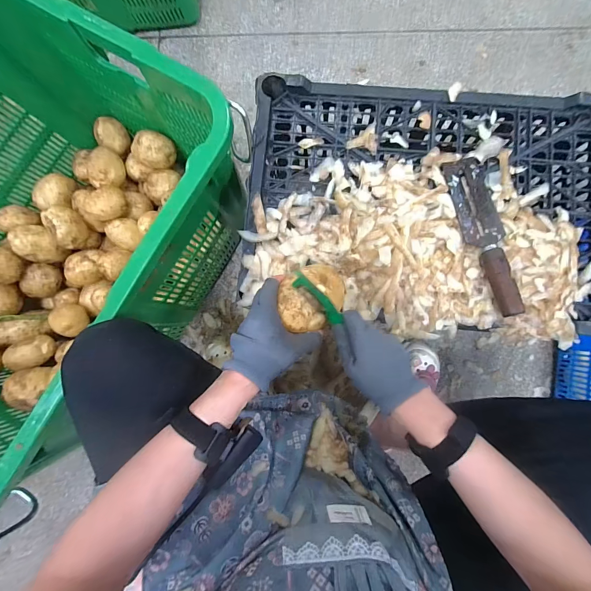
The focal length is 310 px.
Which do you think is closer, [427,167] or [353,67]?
[427,167]

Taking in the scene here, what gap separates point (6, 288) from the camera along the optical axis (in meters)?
0.661

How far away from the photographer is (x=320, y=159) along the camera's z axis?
49.3 centimetres

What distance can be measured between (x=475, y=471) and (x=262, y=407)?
29.1 cm

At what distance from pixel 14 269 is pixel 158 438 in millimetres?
574

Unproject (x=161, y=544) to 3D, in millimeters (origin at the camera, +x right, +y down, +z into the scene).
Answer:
(-139, 262, 332)

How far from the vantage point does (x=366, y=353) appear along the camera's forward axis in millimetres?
350

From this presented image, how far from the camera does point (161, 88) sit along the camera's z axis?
488 mm

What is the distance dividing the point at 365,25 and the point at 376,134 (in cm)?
58.0

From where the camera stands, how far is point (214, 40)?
85.0cm

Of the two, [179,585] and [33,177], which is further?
[33,177]

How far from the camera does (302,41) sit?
82.0cm

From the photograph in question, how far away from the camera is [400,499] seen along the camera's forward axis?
386 mm

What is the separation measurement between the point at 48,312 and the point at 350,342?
687 millimetres

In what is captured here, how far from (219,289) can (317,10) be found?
79.4 centimetres

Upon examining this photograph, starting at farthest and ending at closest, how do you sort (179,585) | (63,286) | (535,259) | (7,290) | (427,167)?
1. (63,286)
2. (7,290)
3. (427,167)
4. (535,259)
5. (179,585)

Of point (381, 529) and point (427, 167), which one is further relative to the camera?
point (427, 167)

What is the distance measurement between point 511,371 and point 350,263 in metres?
0.520

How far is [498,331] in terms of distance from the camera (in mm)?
437

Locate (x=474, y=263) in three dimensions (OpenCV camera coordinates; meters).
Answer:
(0.266, -0.048, 0.439)

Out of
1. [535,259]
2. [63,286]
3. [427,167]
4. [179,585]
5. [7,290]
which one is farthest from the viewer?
[63,286]

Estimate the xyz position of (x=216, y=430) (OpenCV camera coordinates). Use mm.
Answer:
(-76, 134, 309)

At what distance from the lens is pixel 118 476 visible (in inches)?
11.32
